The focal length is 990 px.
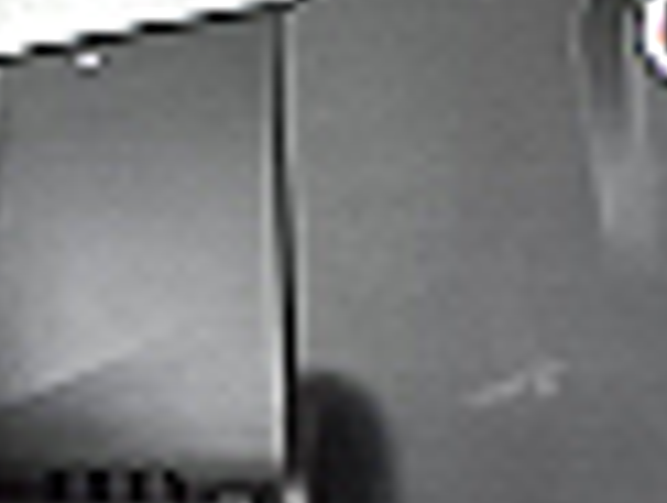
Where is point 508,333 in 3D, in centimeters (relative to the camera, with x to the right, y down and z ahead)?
(6.6, 3.3, 41.4)

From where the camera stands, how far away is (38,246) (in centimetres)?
51.2

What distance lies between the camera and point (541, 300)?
416mm

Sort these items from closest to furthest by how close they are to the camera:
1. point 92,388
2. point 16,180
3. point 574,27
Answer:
1. point 574,27
2. point 92,388
3. point 16,180

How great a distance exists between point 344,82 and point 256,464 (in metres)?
0.175

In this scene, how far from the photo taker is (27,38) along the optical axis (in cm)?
78.6

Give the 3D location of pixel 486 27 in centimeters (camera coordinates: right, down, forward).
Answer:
(6.2, -9.6, 44.4)

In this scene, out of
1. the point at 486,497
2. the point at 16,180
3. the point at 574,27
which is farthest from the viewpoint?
the point at 16,180

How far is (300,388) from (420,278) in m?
0.067

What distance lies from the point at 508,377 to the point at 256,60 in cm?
21.3

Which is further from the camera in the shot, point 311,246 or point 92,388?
point 92,388

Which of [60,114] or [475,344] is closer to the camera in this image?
[475,344]

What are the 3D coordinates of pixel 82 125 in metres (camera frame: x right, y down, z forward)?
(-0.138, -0.070, 0.530)

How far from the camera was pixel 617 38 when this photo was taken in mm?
431

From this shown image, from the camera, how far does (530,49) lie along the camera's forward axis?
43.9 cm

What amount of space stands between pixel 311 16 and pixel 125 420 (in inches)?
8.32

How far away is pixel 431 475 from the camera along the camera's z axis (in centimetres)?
40.4

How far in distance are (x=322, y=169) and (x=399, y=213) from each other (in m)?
0.040

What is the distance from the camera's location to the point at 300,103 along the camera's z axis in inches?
17.93

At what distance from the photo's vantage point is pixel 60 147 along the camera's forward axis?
0.528 meters

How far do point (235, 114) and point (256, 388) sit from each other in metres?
0.145

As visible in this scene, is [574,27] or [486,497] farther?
[574,27]

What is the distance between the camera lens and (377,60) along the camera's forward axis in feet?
1.480
